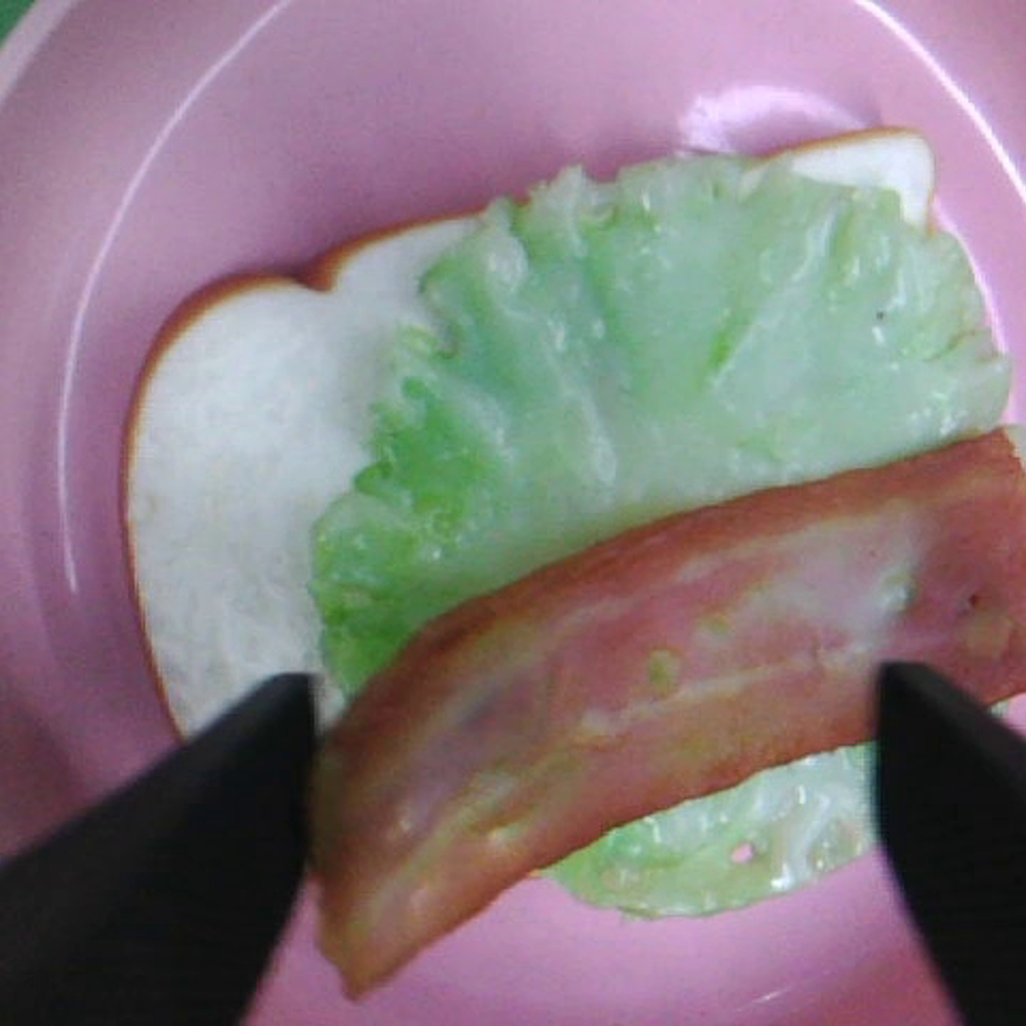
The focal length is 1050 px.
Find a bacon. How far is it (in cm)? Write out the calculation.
Location: (706, 650)
Opposite edges: (599, 543), (711, 792)
Apparent size = sqrt((711 - 599)**2 + (792 - 543)**2) = 273 px
True size ~ 3.9 cm
Depth = focal length * true size / apparent size = 1050 * 3.9 / 273 = 15.0 cm
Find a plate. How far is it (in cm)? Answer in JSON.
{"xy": [144, 150], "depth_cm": 15.0}
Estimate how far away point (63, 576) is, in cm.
15.0
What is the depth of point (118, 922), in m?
0.073
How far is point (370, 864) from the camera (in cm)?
10.9
